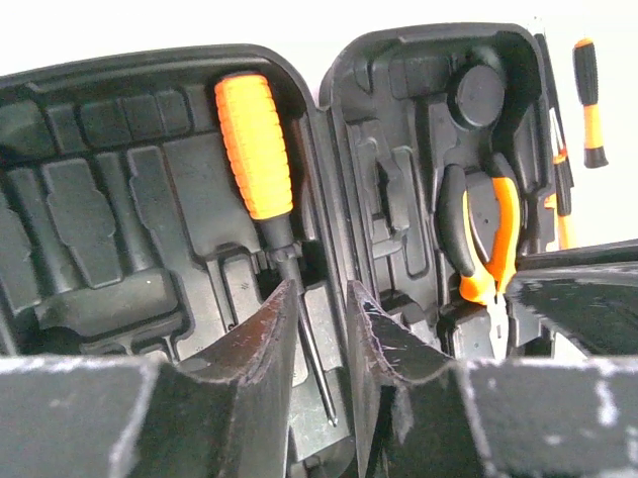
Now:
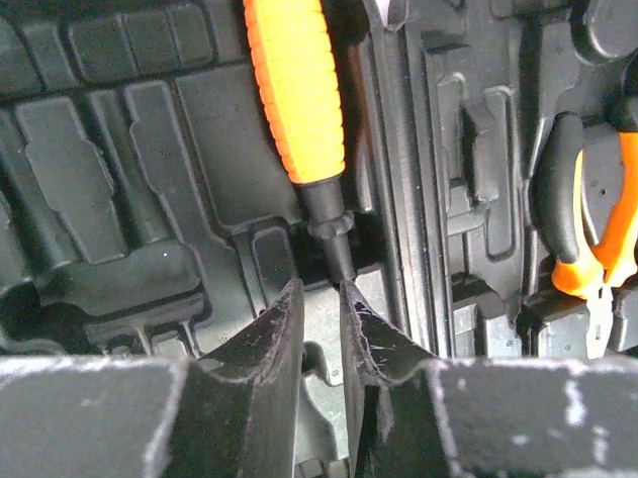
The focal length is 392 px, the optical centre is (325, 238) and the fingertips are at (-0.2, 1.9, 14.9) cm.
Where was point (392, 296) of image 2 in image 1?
[335, 307]
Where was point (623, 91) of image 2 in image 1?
[491, 149]
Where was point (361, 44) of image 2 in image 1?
[301, 120]
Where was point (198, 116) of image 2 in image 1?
[180, 171]
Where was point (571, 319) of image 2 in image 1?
[476, 321]
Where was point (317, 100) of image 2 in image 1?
[271, 158]
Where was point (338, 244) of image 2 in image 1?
[290, 265]
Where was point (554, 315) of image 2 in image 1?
[463, 319]
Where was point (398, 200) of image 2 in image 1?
[334, 230]
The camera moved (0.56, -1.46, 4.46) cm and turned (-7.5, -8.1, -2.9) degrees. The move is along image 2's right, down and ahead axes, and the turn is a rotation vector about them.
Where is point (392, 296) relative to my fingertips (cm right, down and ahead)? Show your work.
Same point in image 1: (335, 307)
Lens distortion: small
With the camera's turn undone = (335, 307) rotated by (7.5, 8.1, 2.9) degrees = (388, 257)
Shift in y = 257 − 296 = -39 px
Pixels from centre = 257 − 238 = 19 px
Depth = (focal length × move down − pixels from centre × move ahead) ÷ shift = (392 × (-1.46) − 19 × 4.46) ÷ (-39) = (-572.32 − 84.74) ÷ (-39) = -657.06 ÷ (-39) = 16.8 cm
Right of the camera = (x − centre x) × depth ÷ focal length = (392 − 325) × 16.8 ÷ 392 = 2.9 cm
Down from the camera = (y − centre y) × depth ÷ focal length = (296 − 238) × 16.8 ÷ 392 = 2.5 cm
From the fingertips = (right, down, depth) − fingertips = (2.9, 2.5, 16.8) − (-0.2, 1.9, 14.9) = (3.1, 0.6, 1.9) cm
Between the fingers? no
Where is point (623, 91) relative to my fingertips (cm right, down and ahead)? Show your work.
Same point in image 1: (491, 149)
Lens distortion: small
With the camera's turn undone = (491, 149) rotated by (7.5, 8.1, 2.9) degrees = (576, 95)
Shift in x = 576 − 623 = -47 px
Pixels from centre = 576 − 325 = 251 px
Depth = (focal length × move right − pixels from centre × move ahead) ÷ shift = (392 × 0.56 − 251 × 4.46) ÷ (-47) = (219.52 − 1119.46) ÷ (-47) = -899.94 ÷ (-47) = 19.1 cm
Right of the camera = (x − centre x) × depth ÷ focal length = (623 − 325) × 19.1 ÷ 392 = 14.5 cm
Down from the camera = (y − centre y) × depth ÷ focal length = (91 − 238) × 19.1 ÷ 392 = -7.2 cm
From the fingertips = (right, down, depth) − fingertips = (14.5, -7.2, 19.1) − (-0.2, 1.9, 14.9) = (14.7, -9.1, 4.2) cm
Between the fingers? no
